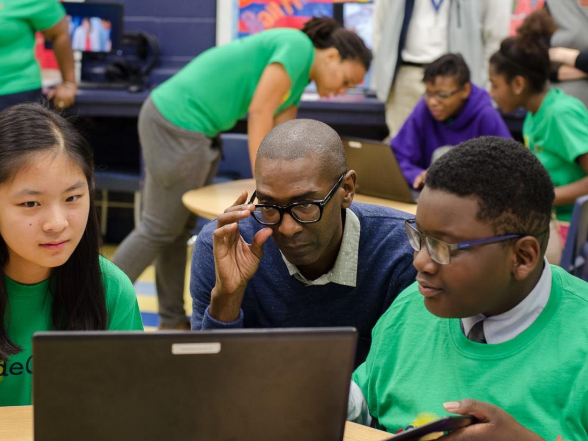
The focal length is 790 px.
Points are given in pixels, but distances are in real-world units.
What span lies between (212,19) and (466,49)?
5.29ft

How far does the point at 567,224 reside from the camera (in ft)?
8.57

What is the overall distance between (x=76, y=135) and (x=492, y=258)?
2.68ft

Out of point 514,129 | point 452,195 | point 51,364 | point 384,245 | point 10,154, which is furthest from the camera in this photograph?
point 514,129

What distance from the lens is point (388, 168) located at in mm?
2649

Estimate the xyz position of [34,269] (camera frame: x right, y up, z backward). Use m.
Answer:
(-0.49, -0.09, -1.47)

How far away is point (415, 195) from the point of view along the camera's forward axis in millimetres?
2769

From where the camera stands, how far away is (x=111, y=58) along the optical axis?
4707 mm

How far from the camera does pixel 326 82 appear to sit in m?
2.91

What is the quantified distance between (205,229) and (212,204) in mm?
1022

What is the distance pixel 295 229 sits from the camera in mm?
1524

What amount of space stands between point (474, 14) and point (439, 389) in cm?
332

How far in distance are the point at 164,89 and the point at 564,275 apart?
2.06 meters

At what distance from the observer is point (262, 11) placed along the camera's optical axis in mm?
4839

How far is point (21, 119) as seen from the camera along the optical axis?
145cm

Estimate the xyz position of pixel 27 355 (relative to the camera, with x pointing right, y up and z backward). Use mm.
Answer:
(-475, -241, -1401)

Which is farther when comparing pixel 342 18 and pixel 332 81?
pixel 342 18

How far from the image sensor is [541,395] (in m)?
1.14

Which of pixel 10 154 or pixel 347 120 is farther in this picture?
pixel 347 120

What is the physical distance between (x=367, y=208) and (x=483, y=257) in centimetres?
61

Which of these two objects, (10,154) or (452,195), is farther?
(10,154)

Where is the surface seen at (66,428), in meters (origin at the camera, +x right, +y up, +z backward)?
(-0.26, -0.24, -0.91)

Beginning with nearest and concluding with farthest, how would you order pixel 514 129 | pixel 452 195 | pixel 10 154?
pixel 452 195, pixel 10 154, pixel 514 129
